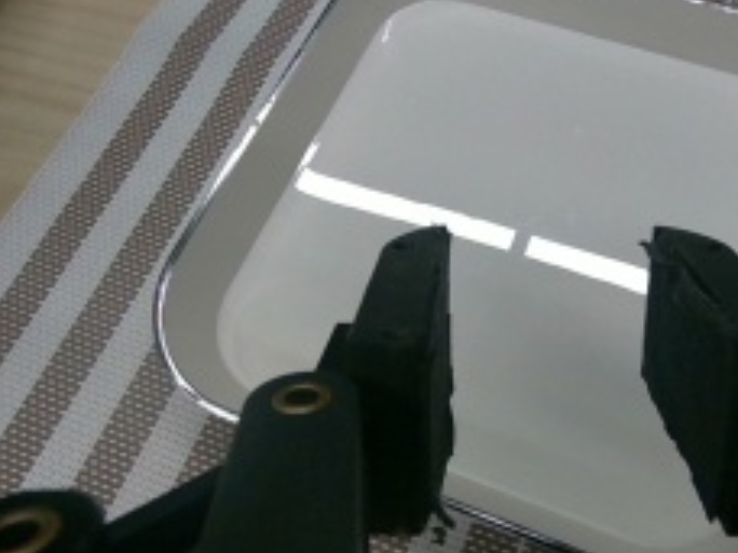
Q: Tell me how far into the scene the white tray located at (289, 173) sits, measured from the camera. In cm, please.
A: 20.2
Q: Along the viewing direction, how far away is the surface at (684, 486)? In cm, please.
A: 15.0
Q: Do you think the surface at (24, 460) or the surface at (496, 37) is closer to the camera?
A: surface at (24, 460)
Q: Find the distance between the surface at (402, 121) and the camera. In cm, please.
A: 20.4
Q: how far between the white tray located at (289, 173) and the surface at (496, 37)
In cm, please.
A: 7.6
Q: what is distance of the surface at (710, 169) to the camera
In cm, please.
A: 18.1
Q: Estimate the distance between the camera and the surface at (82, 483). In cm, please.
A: 17.8
